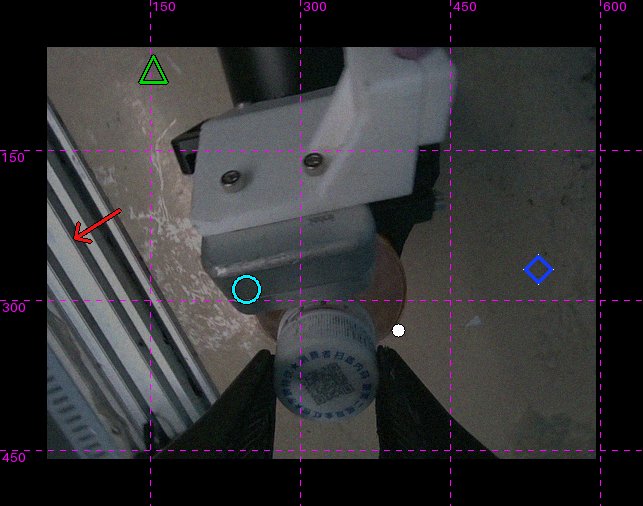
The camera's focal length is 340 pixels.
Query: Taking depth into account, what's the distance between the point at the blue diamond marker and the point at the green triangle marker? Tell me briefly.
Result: Close to 0.341 m.
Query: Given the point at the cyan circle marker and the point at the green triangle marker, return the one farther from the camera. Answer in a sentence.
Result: The farther one is the point at the green triangle marker.
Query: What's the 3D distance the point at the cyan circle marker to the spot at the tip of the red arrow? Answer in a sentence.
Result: They're about 0.270 m apart.
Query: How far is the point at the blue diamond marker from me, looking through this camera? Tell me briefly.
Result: Maybe 0.276 m.
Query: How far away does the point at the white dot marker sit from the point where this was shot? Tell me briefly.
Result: Roughly 0.290 m from the viewpoint.
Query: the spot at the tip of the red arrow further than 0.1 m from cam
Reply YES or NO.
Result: YES
